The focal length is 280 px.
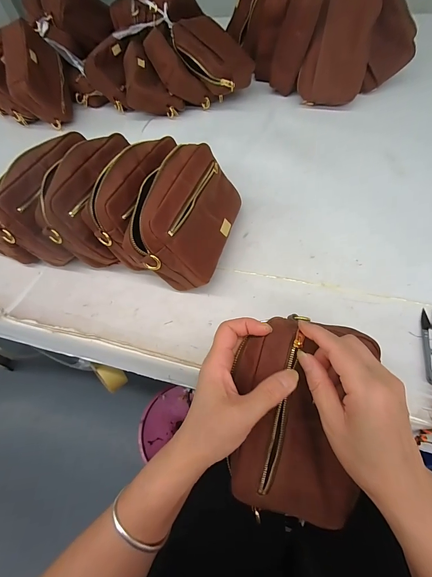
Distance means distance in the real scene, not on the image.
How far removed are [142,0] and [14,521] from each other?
84.38 inches

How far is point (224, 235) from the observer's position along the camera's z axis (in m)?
0.412

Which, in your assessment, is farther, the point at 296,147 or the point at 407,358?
the point at 296,147

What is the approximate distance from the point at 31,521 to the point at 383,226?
6.683ft

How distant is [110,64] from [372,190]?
2.287 feet

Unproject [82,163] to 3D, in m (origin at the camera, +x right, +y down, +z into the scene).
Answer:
(-0.186, -0.174, 0.404)

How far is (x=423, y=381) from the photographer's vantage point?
31.6 cm

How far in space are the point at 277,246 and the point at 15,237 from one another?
15.00 inches

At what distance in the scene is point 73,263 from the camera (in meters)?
0.464

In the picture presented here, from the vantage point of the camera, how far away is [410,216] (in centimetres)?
46.7

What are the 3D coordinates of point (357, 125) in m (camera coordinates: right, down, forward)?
(0.309, -0.354, 0.624)

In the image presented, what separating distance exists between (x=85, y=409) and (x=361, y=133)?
176.3cm

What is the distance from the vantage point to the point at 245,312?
0.387 m

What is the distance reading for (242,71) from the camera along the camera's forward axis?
2.220 feet

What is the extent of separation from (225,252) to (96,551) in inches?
14.74

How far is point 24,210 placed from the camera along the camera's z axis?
394 mm

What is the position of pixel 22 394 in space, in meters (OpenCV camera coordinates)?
(-0.941, 0.519, 1.377)

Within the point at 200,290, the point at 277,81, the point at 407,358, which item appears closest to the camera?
the point at 407,358

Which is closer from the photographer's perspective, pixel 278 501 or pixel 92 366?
pixel 278 501

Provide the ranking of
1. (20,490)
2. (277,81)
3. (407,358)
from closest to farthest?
(407,358) → (277,81) → (20,490)

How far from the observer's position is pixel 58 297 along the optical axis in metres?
0.429

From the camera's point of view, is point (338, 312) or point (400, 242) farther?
point (400, 242)

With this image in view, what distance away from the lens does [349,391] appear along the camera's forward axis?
208 millimetres
